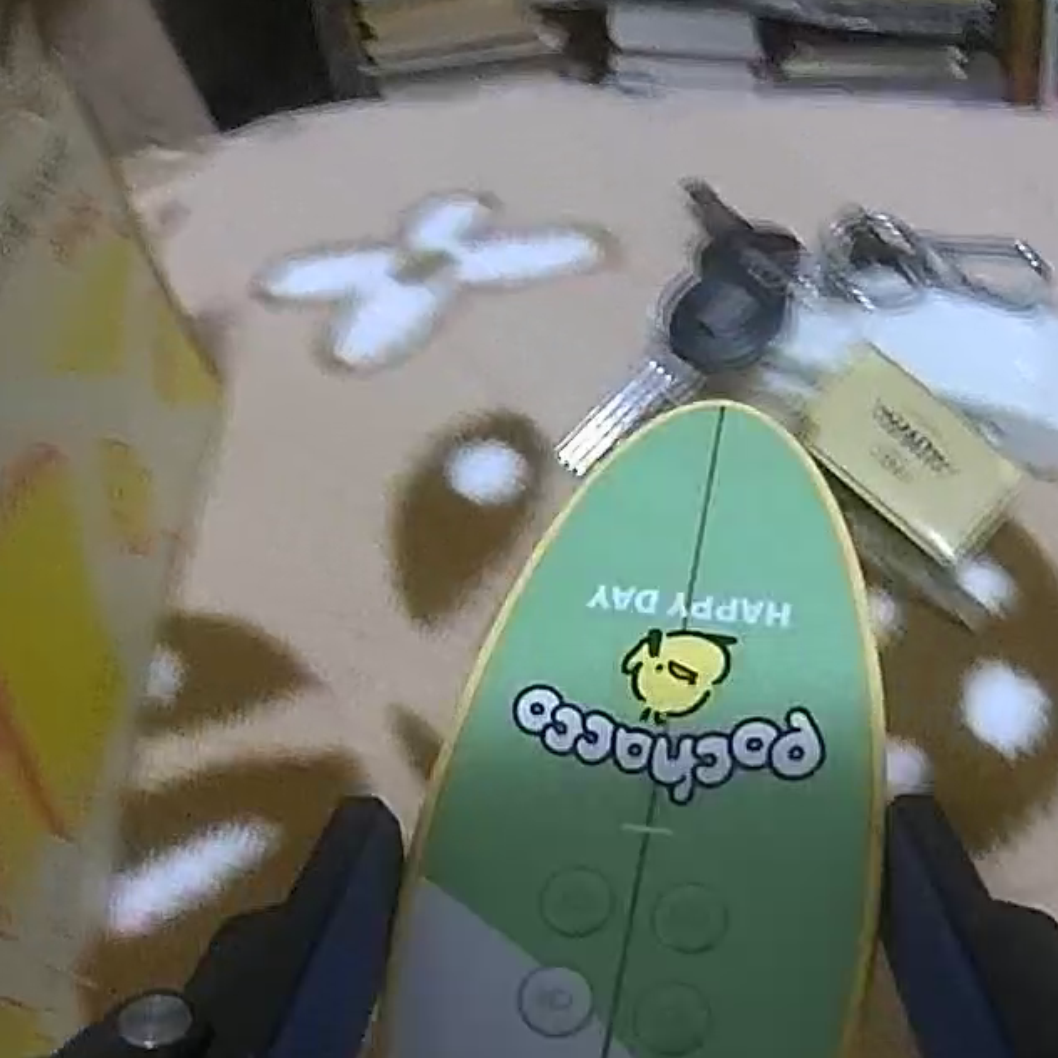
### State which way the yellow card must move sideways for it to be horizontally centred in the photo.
left

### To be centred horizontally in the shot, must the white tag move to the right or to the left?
left

